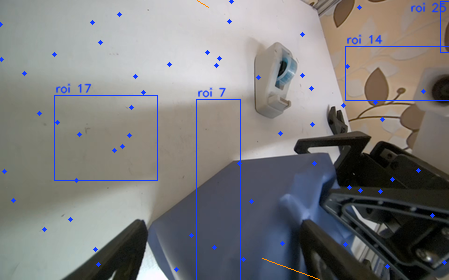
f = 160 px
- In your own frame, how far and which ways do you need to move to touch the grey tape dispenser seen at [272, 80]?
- right by 8.6cm, then up by 5.3cm, then forward by 22.3cm
